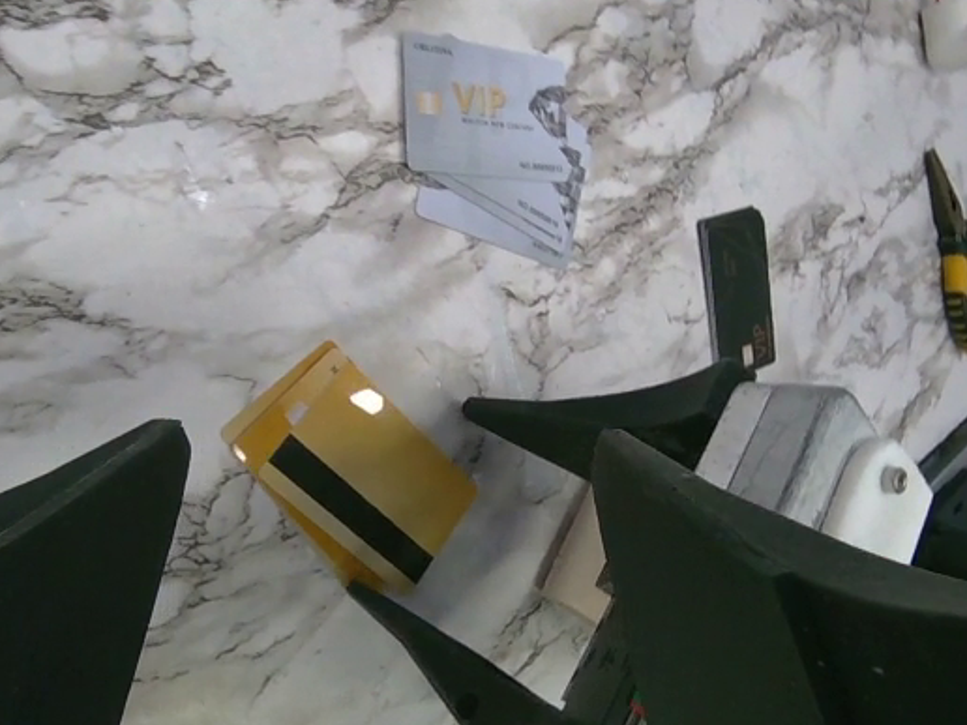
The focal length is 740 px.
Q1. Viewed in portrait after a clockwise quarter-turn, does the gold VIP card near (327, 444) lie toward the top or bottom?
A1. Top

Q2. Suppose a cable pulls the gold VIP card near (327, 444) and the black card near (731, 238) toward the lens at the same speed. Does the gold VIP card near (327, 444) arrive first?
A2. Yes

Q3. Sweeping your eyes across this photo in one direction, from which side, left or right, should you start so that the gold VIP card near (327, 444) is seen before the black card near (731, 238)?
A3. Left

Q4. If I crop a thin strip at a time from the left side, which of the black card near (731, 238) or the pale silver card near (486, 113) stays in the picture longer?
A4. The black card

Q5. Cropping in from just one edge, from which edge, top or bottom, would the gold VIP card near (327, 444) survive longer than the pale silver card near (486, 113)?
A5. Top

